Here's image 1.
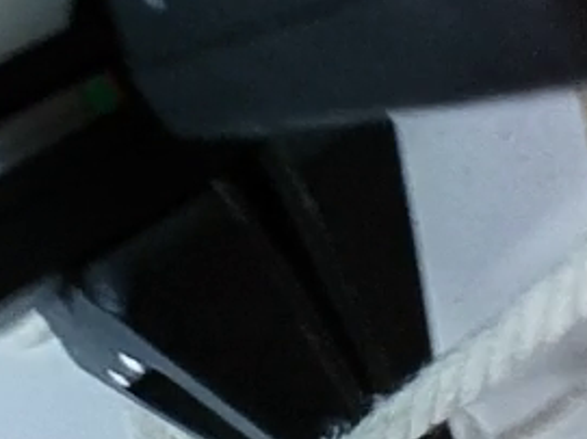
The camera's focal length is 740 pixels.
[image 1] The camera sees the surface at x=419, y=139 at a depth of 23.1 centimeters.
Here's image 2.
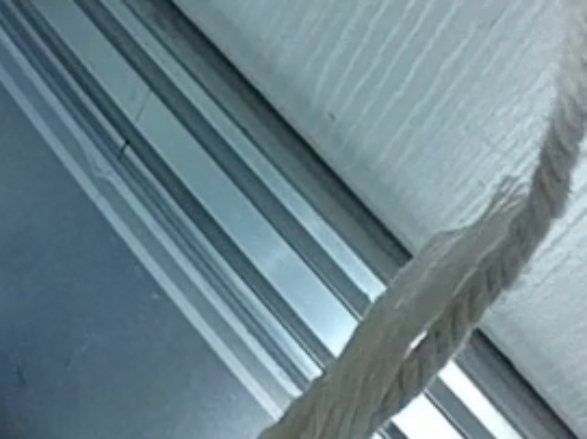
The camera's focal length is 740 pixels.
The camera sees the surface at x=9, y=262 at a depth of 38.2 centimeters.
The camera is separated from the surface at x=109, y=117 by 27.3 centimeters.
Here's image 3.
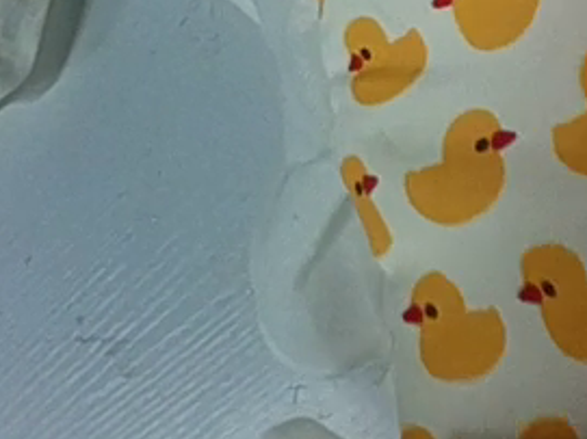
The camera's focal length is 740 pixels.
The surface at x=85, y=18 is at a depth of 28.7 centimeters.
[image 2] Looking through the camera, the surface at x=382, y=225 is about 22.6 centimeters away.
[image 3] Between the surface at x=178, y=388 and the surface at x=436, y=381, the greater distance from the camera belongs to the surface at x=178, y=388.
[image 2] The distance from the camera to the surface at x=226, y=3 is 22.9 centimeters.
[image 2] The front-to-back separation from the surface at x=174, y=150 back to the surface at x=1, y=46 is 4.2 centimeters.
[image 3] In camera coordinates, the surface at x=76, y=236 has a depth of 27.4 centimeters.
